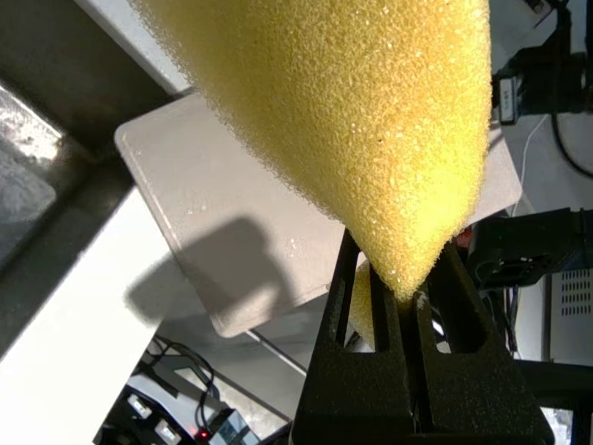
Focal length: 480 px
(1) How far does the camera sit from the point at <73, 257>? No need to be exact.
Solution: 46 centimeters
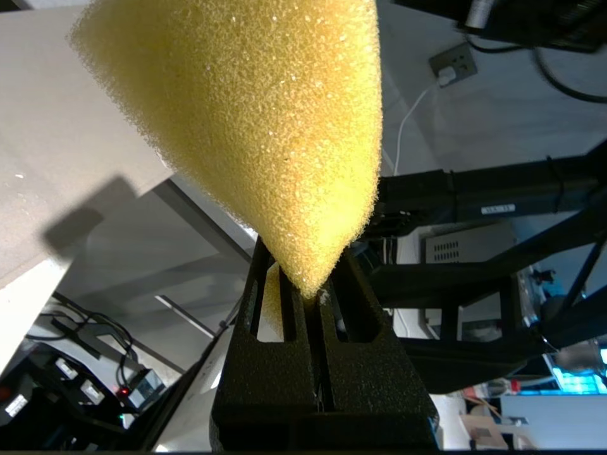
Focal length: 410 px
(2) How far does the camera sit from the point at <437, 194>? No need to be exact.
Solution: 62 centimeters
